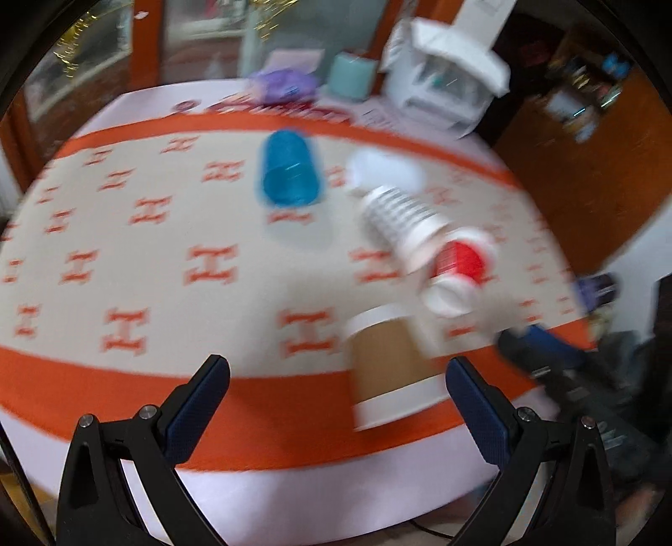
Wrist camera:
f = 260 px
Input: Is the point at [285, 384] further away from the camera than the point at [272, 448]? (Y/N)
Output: Y
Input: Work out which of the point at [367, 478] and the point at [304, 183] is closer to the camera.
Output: point at [367, 478]
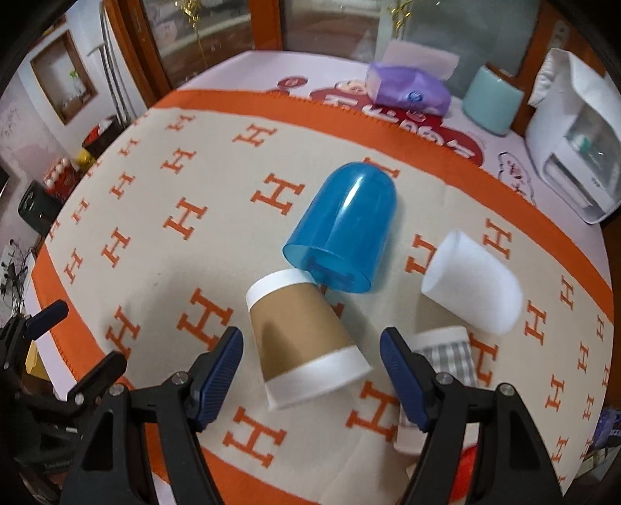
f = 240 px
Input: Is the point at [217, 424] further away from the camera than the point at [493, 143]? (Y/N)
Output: N
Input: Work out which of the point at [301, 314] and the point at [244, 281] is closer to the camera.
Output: point at [301, 314]
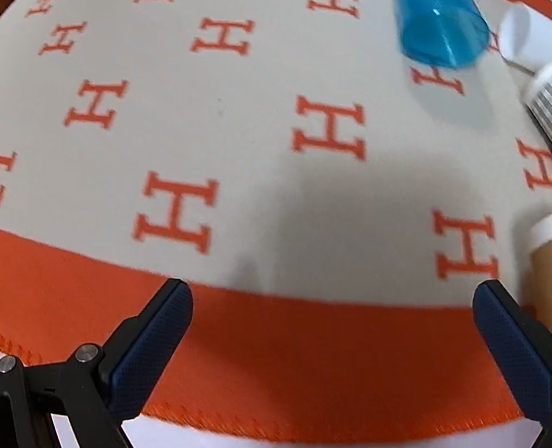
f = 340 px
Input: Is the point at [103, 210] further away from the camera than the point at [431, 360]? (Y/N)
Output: Y
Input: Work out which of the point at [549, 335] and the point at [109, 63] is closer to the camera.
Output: point at [549, 335]
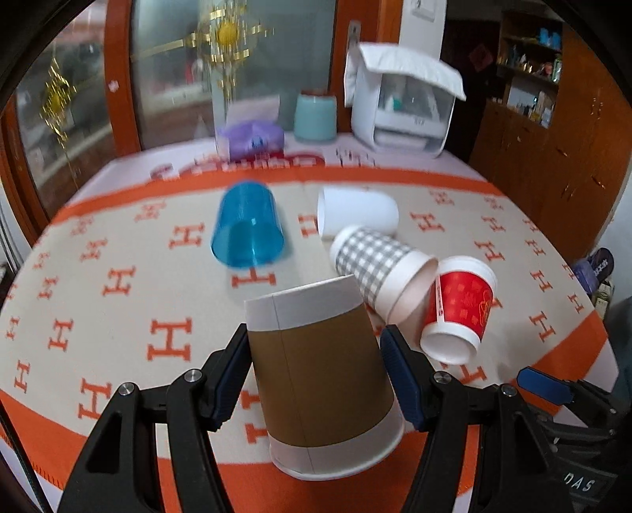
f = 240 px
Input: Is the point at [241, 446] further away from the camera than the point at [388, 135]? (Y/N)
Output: N
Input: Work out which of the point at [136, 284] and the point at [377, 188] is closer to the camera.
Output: point at [136, 284]
